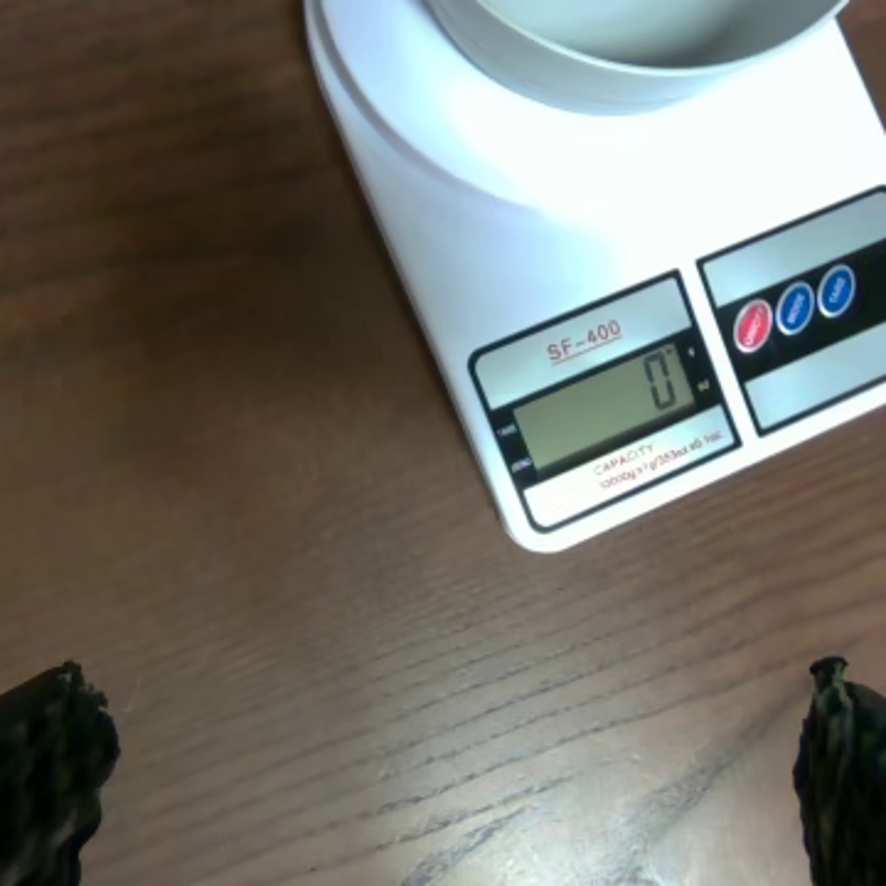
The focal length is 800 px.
[request] how much do i slide the jaws over and up or down so they're lined up on the scale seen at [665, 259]
Roughly is fine. Use a full sentence.
[reply] Before approaching the scale, the arm must first move 59 mm to the right and 19 mm up.
[request] Give me the range from the camera to the scale. Roughly is fine. Use a full sentence.
[reply] Seen from the camera, the scale lies at a depth of 229 mm.
